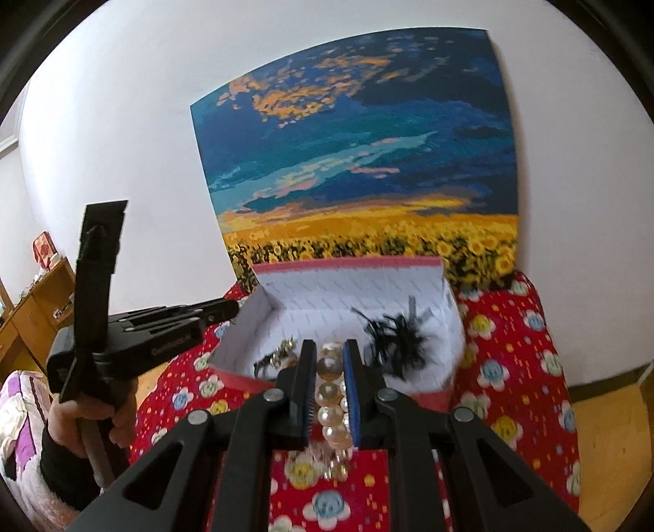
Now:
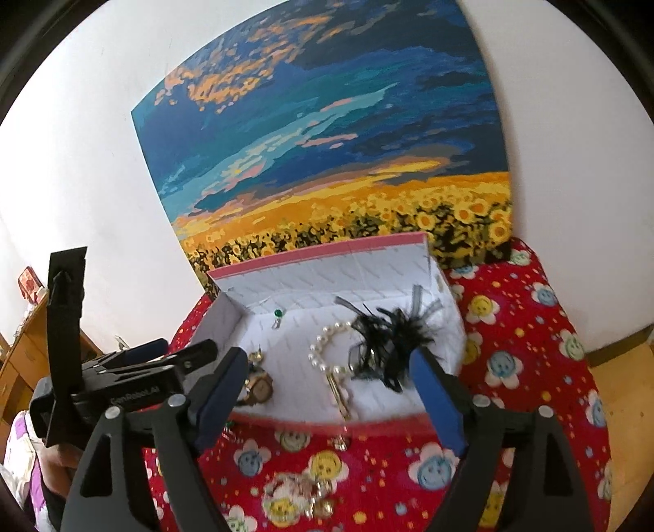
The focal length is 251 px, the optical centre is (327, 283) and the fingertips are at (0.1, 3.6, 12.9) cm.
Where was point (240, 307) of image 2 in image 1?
[274, 301]
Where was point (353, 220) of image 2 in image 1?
[384, 240]
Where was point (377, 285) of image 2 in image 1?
[398, 297]
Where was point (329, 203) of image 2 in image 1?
[367, 222]
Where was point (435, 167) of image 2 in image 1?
[458, 206]
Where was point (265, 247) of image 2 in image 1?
[304, 252]
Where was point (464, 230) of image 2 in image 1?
[475, 260]
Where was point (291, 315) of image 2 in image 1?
[320, 313]
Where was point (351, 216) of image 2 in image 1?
[383, 236]
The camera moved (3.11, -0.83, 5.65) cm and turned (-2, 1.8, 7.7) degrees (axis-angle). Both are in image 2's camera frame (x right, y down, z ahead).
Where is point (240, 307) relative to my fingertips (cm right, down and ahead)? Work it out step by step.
Match in image 1: (274, 301)
Lens distortion: too large to triangulate
Depth by eye ≈ 36.0 cm
Right of the camera ≈ -13.1 cm
Down from the camera ≈ 3.6 cm
From the fingertips = (right, down, depth) − fingertips = (-13.1, 3.6, 36.0) − (0.1, 3.6, 12.9) = (-13.2, 0.0, 23.1) cm
Between the fingers? no
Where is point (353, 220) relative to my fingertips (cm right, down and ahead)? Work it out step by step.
Match in image 1: (384, 240)
Lens distortion: too large to triangulate
Depth by eye ≈ 29.8 cm
Right of the camera ≈ 3.1 cm
Down from the camera ≈ -7.7 cm
From the fingertips = (right, down, depth) − fingertips = (3.1, -7.7, 29.8) − (0.1, 3.6, 12.9) = (3.0, -11.3, 16.9) cm
Between the fingers? no
